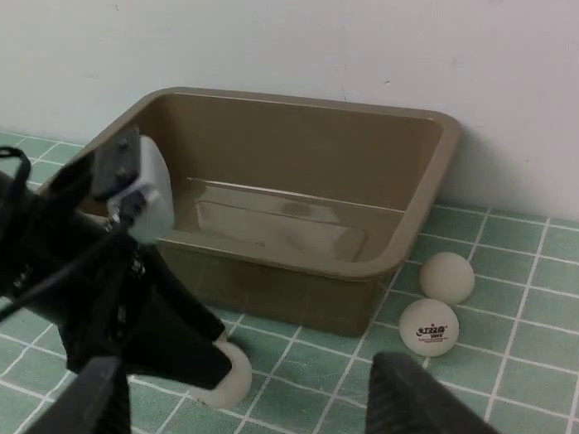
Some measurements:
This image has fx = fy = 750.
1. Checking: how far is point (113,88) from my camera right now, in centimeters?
77.9 cm.
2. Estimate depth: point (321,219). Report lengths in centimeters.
The depth is 68.4 cm.
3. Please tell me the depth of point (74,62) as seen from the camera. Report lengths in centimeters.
It's about 78.0 cm away.
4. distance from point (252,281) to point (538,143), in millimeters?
Straight line: 261 mm.
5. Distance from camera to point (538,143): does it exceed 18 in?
Yes.
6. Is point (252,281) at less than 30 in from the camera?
Yes.
